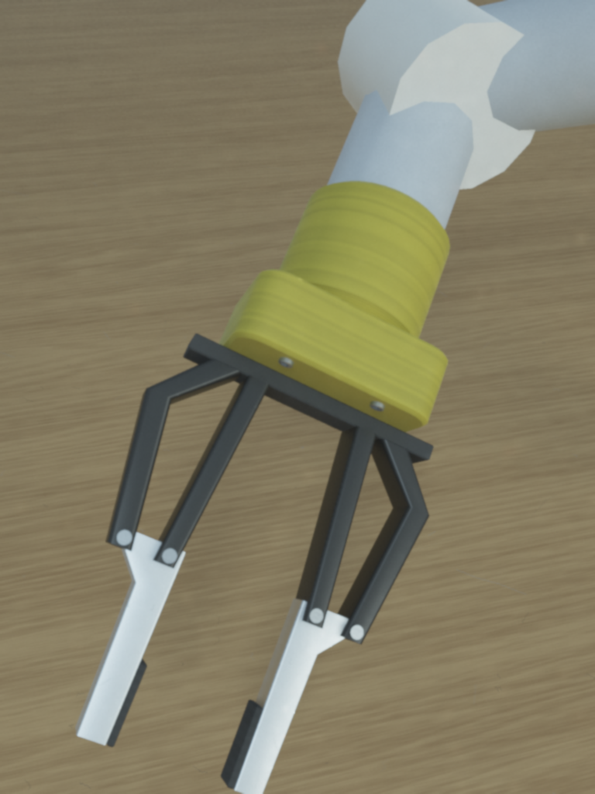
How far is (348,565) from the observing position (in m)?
0.401

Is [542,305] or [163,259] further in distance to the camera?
[163,259]

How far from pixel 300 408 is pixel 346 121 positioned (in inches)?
28.11

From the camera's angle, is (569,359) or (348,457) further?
(569,359)

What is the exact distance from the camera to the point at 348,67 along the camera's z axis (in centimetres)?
31.4

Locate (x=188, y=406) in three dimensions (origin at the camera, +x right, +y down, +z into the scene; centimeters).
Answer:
(-7.2, 0.6, 49.8)

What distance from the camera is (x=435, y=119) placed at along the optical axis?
0.273 metres

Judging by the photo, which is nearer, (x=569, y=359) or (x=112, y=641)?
(x=112, y=641)

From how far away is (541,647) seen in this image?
36.5cm

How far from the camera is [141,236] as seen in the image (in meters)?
0.673

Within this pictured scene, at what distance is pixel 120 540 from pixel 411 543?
0.098 metres

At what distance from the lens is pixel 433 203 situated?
0.884ft

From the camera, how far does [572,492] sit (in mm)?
442

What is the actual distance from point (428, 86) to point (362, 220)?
0.198 feet

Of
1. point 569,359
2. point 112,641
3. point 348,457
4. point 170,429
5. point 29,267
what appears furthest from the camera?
point 29,267

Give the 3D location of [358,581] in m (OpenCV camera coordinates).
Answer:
(0.021, 0.064, 0.260)

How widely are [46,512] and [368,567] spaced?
23.7cm

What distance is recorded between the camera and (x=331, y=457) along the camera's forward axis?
46.3 cm

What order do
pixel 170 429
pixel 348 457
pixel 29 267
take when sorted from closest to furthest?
pixel 348 457 → pixel 170 429 → pixel 29 267

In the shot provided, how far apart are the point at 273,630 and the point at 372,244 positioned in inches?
8.18

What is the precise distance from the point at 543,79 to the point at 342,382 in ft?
0.439

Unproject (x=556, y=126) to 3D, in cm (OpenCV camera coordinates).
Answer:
(10.0, -10.4, 28.8)

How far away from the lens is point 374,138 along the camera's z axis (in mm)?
273
